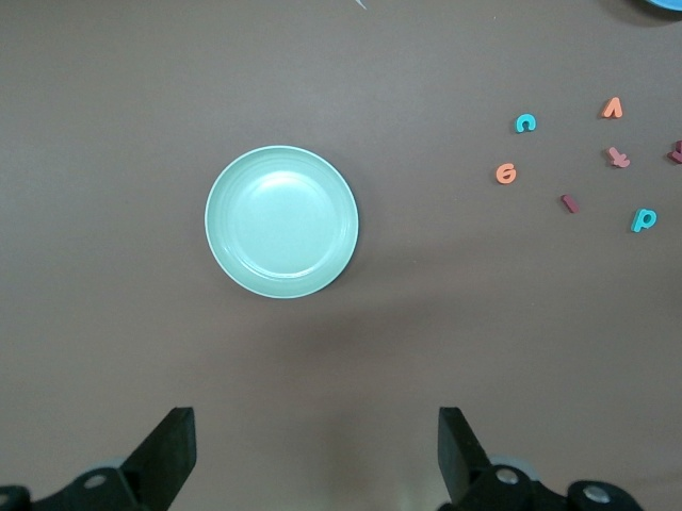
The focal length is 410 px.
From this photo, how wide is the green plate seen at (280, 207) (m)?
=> Approximately 0.20 m.
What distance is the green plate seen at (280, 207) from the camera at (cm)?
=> Looks like 54 cm.
